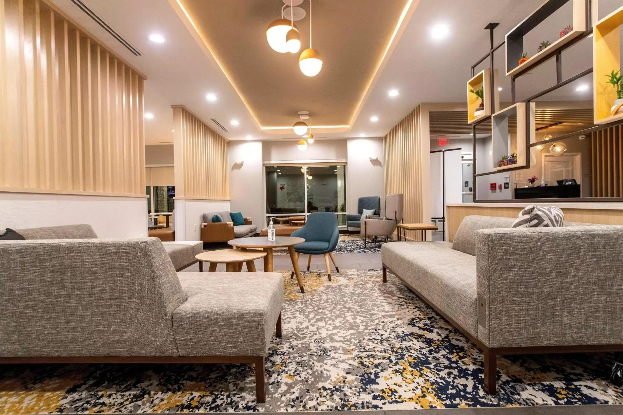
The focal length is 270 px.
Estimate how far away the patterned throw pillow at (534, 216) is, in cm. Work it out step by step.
Edges: (514, 220), (563, 219)
Actual size ≈ 31.5 cm
Size in pixels = √((563 − 514)² + (220 − 219)²) = 49 px
Depth = focal length × actual size / size in pixels = 270 × 31.5 / 49 = 173.6 cm
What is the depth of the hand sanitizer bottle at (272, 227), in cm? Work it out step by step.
Edges: (271, 217), (271, 241)
Actual size ≈ 26.2 cm
Size in pixels = 241 − 217 = 24 px
Depth = focal length × actual size / size in pixels = 270 × 26.2 / 24 = 294.8 cm
